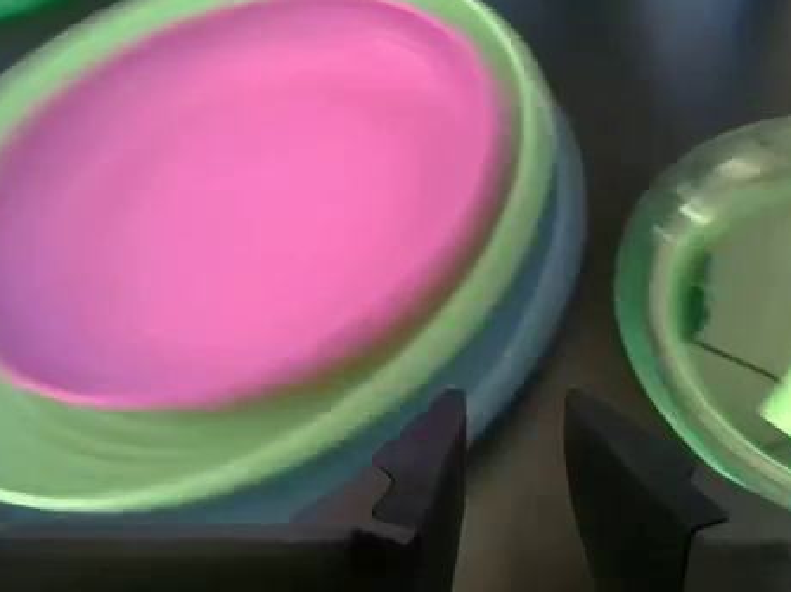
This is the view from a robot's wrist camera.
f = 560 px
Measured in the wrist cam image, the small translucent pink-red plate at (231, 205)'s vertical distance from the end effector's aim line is 2.3 cm up.
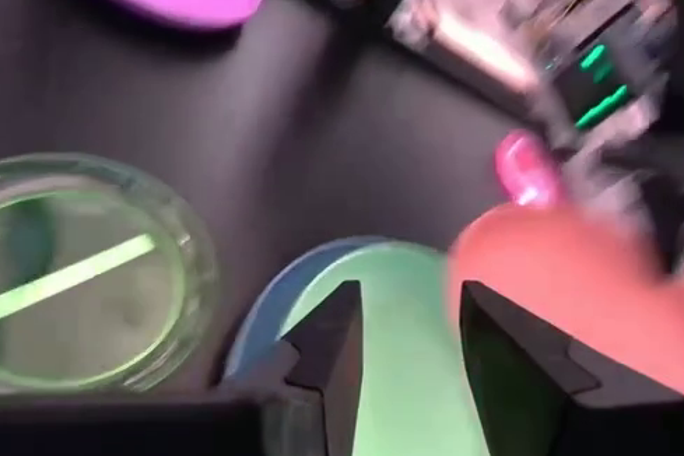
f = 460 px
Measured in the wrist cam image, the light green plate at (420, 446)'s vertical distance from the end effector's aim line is 20.6 cm down.
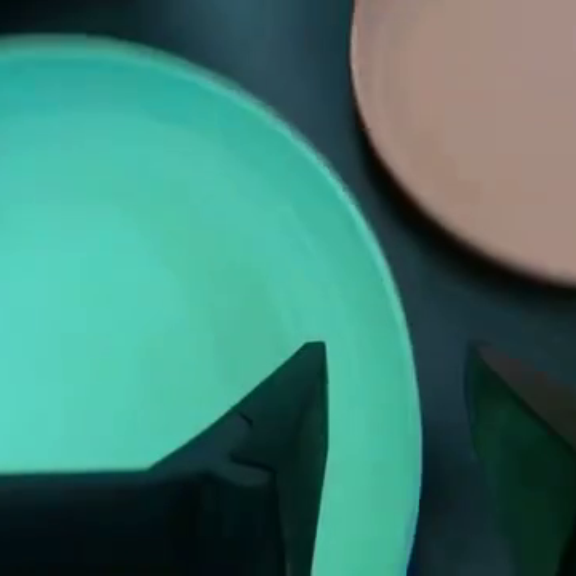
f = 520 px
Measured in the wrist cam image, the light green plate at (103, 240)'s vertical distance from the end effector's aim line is 0.3 cm up.
